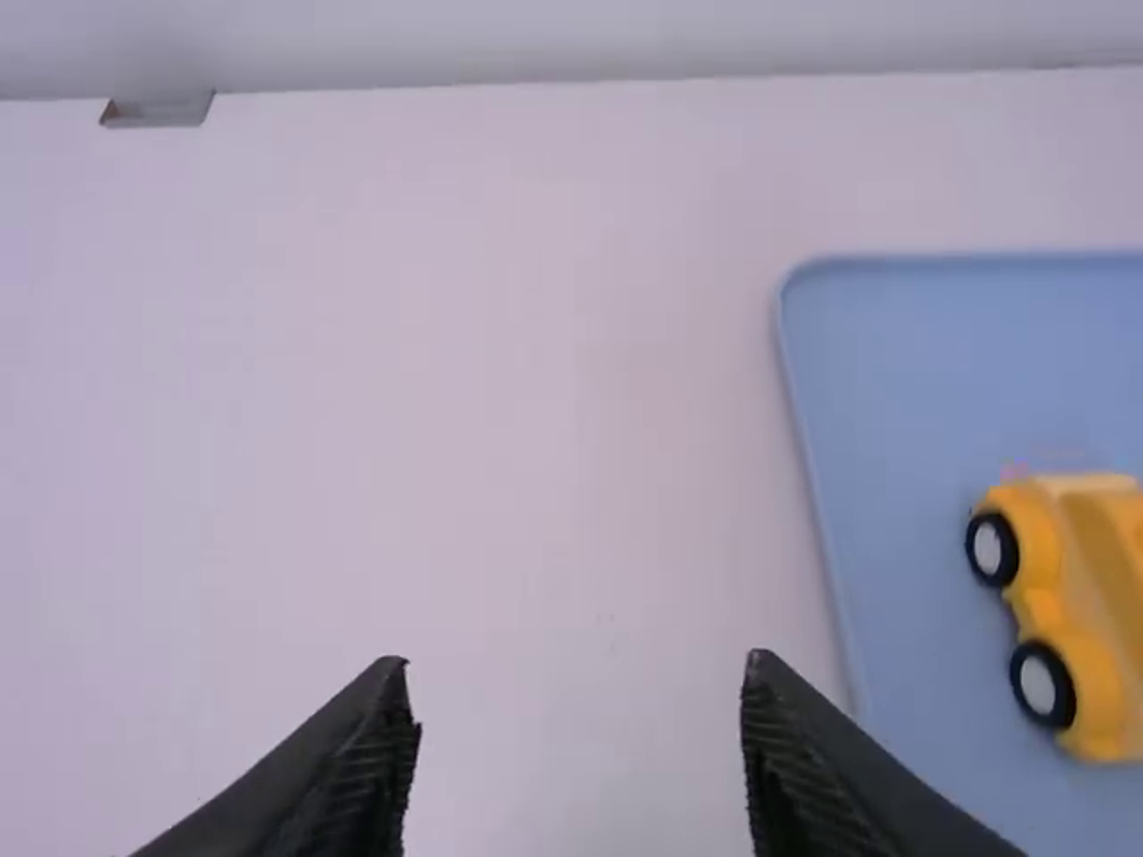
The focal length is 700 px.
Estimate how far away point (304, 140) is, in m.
0.415
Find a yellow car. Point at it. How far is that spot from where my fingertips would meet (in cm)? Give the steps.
Where the fingertips would meet: pixel (578, 693), depth ≈ 9.5 cm
Yellow car: pixel (1084, 616), depth ≈ 22.6 cm
Forward = object depth − fingertip depth = 22.6 − 9.5 = 13.1 cm
Right of the fingertips ≈ 16.6 cm
Down from the fingertips ≈ 2.4 cm
Distance = √(forward² + right² + down²) = √(13.1² + 16.6² + 2.4²) = 21.3 cm
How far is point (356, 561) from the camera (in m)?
0.273
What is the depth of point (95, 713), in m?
0.244
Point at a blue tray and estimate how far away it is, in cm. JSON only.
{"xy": [893, 304], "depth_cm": 33.9}
